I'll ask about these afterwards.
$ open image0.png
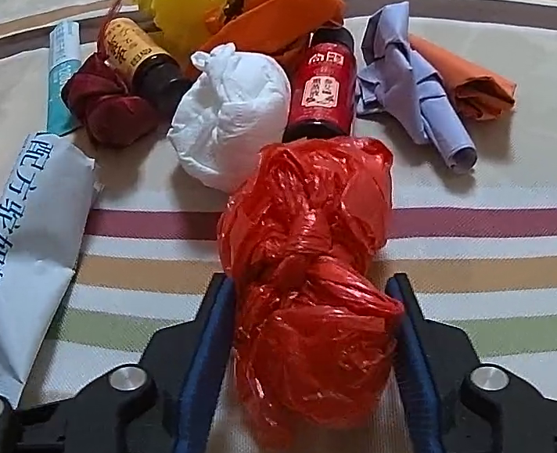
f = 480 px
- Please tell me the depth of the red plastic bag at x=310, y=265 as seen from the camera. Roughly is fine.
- 11 centimeters
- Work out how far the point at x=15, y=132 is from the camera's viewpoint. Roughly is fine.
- 21 centimeters
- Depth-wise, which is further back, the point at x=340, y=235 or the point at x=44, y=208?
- the point at x=44, y=208
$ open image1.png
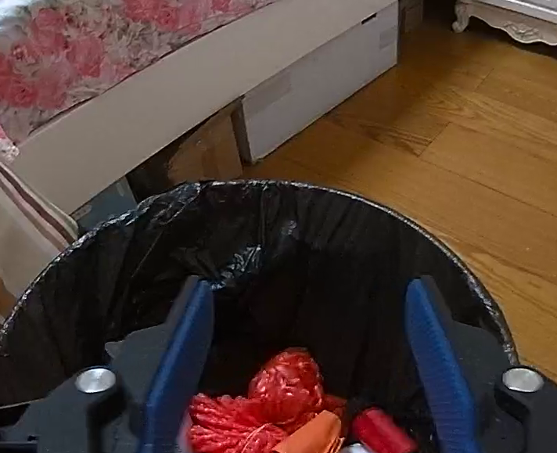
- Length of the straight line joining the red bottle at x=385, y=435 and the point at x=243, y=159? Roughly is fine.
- 92 centimeters
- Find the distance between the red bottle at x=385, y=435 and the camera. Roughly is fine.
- 27 centimeters
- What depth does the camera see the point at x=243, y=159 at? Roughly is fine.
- 113 centimeters
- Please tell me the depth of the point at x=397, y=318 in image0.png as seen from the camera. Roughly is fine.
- 10 centimeters
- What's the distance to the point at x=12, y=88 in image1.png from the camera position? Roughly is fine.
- 58 centimeters
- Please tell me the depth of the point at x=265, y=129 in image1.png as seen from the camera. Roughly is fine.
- 113 centimeters
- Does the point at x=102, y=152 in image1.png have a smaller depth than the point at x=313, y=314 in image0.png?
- no
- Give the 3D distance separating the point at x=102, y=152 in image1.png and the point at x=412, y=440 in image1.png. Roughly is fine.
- 68 centimeters
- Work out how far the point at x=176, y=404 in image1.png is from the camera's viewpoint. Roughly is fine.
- 9 centimeters
